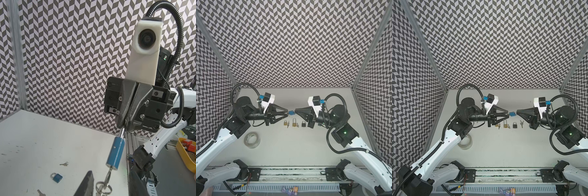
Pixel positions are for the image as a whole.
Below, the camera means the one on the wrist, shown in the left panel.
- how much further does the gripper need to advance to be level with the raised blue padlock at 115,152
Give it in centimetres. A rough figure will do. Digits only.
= 1
